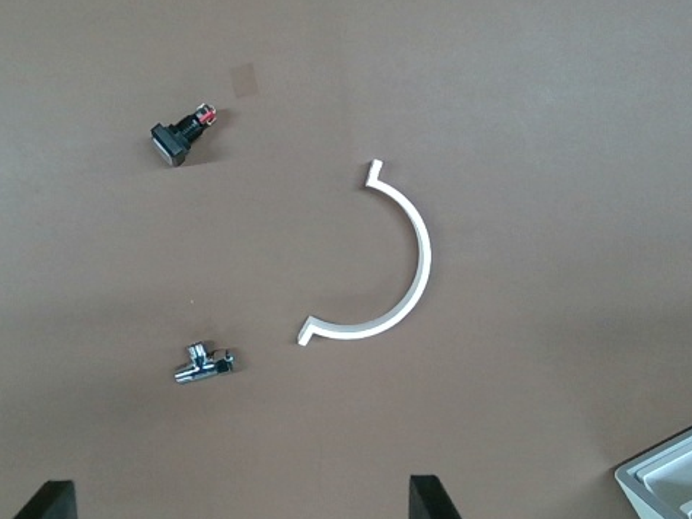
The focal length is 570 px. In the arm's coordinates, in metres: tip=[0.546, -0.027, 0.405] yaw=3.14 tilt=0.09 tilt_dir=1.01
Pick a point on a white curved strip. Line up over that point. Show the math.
White curved strip: at (313, 325)
Spot straight below the gripper: (291, 271)
Gap right in the image ≈ 0.021 m
Gap up in the image ≈ -0.053 m
Image right, in the arm's axes = (cos(yaw), sin(yaw)) = (cos(3.14), sin(3.14)) = (-1.000, 0.002)
Image up, in the arm's axes = (-sin(yaw), cos(yaw)) = (-0.002, -1.000)
Move = gap right · image right + gap up · image up = 0.021 · (-1.000, 0.002) + (-0.053) · (-0.002, -1.000) = (-0.021, 0.053) m
New position = tip + move = (0.546, -0.027) + (-0.021, 0.053) = (0.525, 0.026) m
Length of the move = √((-0.021)² + 0.053²) = 0.057 m
Lined up already (within 0.02 m)? 0.057 ≥ 0.02, so no
